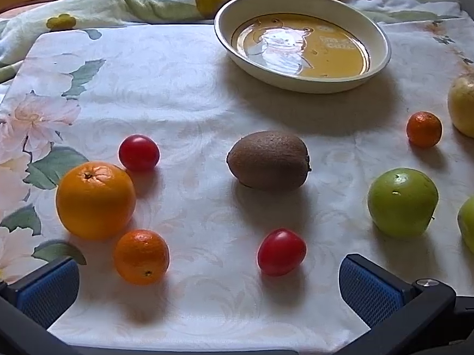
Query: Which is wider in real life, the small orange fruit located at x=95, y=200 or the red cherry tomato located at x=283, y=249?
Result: The small orange fruit
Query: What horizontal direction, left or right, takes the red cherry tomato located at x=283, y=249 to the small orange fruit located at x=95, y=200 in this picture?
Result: Left
